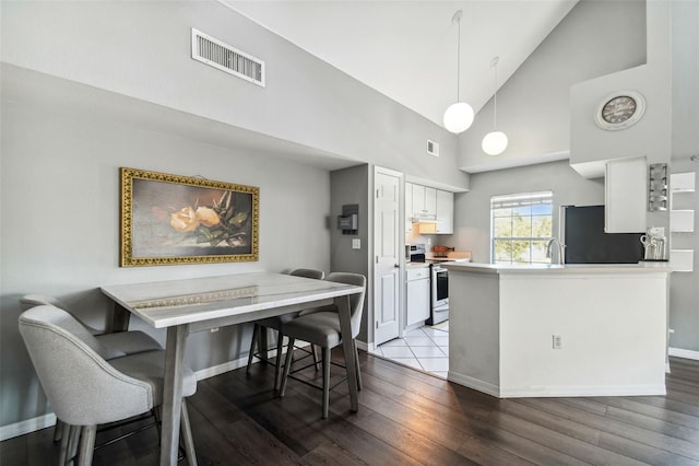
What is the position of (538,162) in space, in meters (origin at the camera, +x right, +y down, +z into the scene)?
(2.98, -1.11, 4.80)

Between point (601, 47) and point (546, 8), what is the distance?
0.89m

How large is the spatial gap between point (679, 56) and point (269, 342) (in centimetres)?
556

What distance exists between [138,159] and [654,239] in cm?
489

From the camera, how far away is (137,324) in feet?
8.33

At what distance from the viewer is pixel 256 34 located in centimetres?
259

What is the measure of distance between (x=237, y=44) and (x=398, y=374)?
3.24 meters

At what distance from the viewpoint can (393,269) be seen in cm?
393

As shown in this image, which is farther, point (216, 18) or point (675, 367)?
point (675, 367)

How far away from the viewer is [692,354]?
3.34 metres

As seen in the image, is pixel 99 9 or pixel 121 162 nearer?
pixel 99 9

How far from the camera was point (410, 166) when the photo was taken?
167 inches

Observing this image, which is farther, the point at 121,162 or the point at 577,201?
the point at 577,201

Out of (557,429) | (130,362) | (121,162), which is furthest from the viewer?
(121,162)

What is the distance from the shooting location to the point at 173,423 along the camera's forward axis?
1.46 metres

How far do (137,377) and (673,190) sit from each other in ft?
16.9

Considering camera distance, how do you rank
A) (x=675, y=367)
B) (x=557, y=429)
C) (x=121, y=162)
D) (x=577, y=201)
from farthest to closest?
(x=577, y=201) → (x=675, y=367) → (x=121, y=162) → (x=557, y=429)

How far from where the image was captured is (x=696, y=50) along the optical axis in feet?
10.9

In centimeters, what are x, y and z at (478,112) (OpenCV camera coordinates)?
(213, -199, 503)

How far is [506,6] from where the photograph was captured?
140 inches

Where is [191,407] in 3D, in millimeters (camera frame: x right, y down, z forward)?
(-1217, 1344, 2355)

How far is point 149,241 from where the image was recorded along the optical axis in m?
2.54

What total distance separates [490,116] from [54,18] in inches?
201
